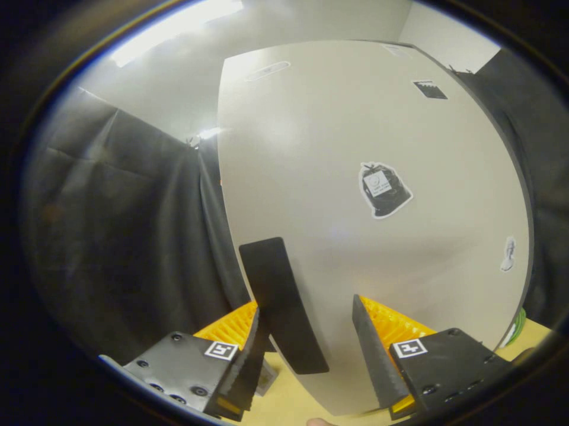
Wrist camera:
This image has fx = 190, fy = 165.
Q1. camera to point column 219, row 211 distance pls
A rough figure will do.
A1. approx. 86 cm

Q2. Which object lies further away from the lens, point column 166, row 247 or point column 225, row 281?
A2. point column 225, row 281

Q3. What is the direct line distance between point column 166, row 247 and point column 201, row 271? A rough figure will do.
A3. approx. 19 cm

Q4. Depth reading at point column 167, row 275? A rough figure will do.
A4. approx. 62 cm

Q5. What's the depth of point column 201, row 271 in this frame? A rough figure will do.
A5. approx. 76 cm

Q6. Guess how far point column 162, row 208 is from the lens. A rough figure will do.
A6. approx. 72 cm

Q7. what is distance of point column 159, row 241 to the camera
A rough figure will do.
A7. approx. 65 cm

